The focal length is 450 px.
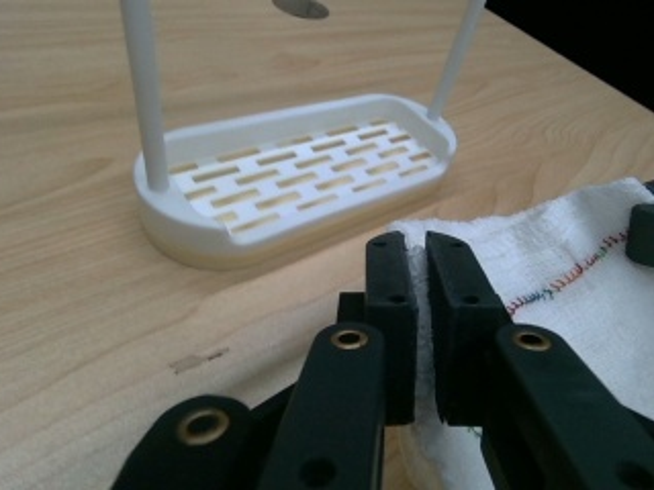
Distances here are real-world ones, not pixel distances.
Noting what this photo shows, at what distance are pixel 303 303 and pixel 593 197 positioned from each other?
0.12 m

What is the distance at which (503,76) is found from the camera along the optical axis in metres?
0.38

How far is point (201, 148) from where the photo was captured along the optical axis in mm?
209

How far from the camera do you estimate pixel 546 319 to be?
0.417 feet

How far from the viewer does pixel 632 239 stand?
5.31 inches

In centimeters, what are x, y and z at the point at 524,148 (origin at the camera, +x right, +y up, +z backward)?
(14.0, 6.9, -30.2)

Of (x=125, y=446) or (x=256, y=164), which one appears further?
(x=256, y=164)

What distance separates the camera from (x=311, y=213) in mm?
195

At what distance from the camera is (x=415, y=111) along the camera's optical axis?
254 mm

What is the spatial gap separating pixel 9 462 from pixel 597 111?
0.45m

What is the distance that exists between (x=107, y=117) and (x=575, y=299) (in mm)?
234

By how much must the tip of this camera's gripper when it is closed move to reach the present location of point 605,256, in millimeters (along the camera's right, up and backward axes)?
(73, 4, -29)

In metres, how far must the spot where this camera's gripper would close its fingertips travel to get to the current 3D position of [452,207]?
0.14

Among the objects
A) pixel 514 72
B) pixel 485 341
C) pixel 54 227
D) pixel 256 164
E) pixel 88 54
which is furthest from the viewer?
pixel 514 72

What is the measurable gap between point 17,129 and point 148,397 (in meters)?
0.15

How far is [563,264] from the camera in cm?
14.2

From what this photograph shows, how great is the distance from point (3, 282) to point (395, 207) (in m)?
0.17

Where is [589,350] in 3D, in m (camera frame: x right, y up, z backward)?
(0.079, -0.032, -0.126)

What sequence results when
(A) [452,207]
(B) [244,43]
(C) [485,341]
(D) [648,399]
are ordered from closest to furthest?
1. (C) [485,341]
2. (D) [648,399]
3. (A) [452,207]
4. (B) [244,43]

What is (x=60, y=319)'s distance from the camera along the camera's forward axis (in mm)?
161

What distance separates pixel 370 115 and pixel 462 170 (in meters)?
0.07

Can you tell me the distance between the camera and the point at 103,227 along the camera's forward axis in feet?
0.62

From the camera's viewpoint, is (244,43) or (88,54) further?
(244,43)

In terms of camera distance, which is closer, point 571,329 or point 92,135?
point 571,329

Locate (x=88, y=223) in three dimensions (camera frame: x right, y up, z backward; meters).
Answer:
(-0.096, 0.009, -0.191)

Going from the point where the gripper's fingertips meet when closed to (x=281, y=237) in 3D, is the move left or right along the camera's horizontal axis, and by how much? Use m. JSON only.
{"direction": "left", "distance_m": 0.039}

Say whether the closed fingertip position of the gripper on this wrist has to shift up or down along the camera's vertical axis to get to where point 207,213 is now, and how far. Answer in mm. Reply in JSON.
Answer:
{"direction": "up", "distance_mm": 21}
